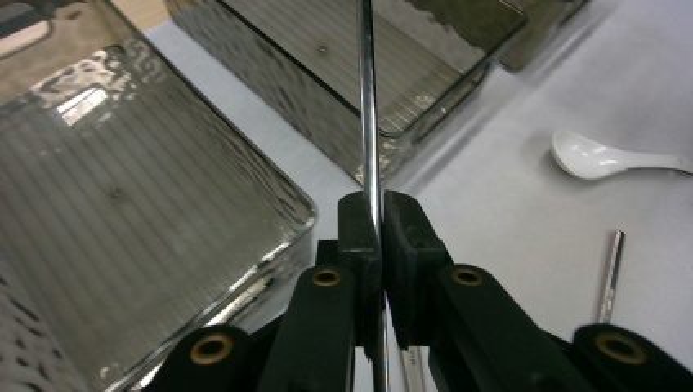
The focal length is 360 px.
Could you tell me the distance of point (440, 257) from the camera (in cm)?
7.6

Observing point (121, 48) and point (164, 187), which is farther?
point (121, 48)

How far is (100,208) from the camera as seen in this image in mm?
244

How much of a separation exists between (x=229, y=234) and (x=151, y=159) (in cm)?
8.6

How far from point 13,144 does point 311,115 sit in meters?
0.222

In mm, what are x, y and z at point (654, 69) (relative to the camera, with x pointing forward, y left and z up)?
(343, -300, 124)

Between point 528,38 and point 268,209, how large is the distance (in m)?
0.256

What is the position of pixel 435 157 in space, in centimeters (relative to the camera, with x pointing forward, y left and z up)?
(28.3, -7.1, 3.1)

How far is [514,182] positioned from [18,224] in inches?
13.98

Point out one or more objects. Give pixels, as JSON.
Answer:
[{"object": "chopstick", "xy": [368, 98]}]

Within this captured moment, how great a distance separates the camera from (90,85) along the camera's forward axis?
0.284 meters

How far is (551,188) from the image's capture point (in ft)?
0.915

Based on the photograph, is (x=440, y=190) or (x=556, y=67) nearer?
(x=440, y=190)

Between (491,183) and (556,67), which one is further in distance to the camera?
(556,67)

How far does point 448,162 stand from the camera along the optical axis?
0.282m

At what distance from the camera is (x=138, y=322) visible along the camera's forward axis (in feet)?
0.708

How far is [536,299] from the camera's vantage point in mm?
242

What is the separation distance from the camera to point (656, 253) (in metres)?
0.262
